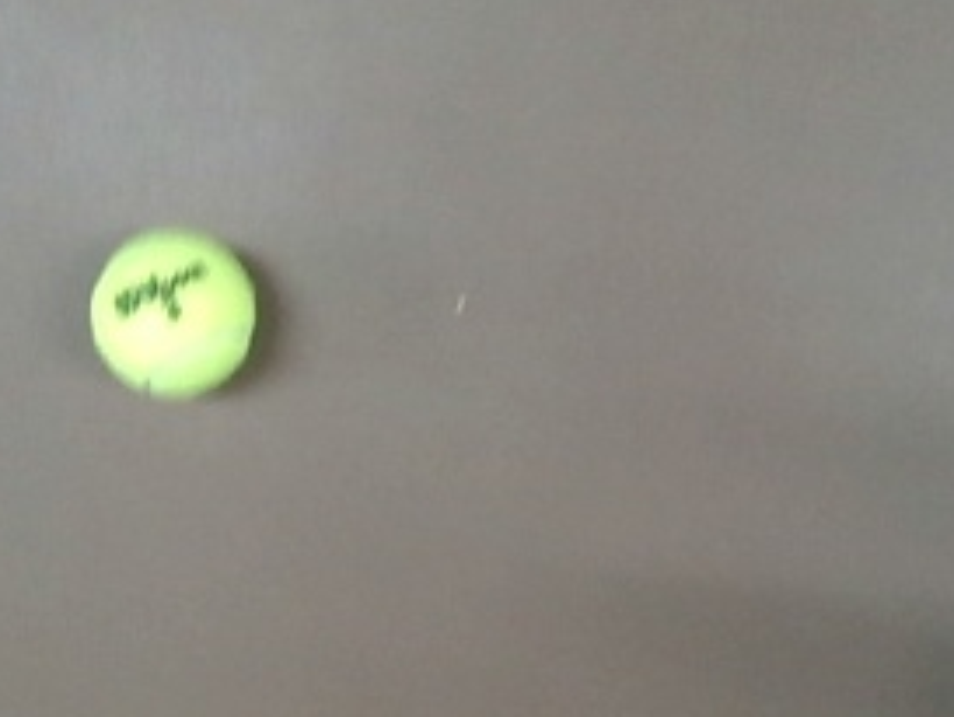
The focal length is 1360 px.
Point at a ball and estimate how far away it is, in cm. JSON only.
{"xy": [176, 302], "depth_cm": 55.7}
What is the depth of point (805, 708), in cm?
62.1
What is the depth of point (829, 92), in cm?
59.4
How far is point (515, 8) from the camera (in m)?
0.596
